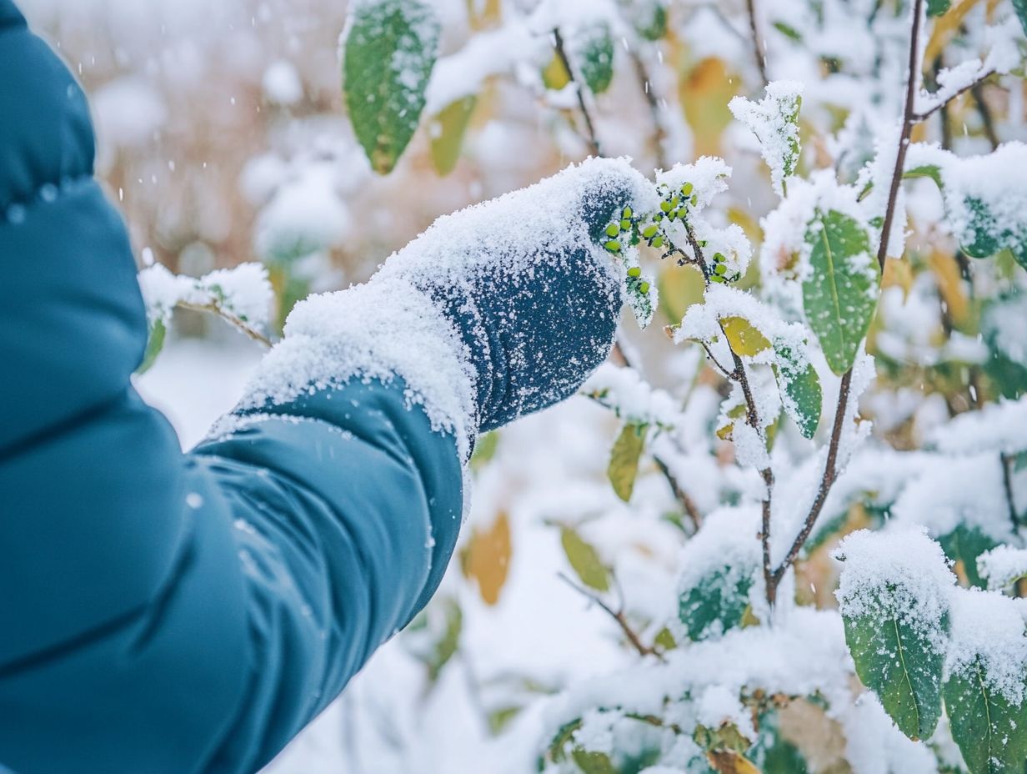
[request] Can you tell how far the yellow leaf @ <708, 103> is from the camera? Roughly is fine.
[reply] 864 millimeters
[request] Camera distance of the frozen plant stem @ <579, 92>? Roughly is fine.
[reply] 730 millimeters
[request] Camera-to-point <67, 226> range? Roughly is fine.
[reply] 401 millimeters
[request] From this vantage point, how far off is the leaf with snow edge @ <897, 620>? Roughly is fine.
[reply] 523 millimeters
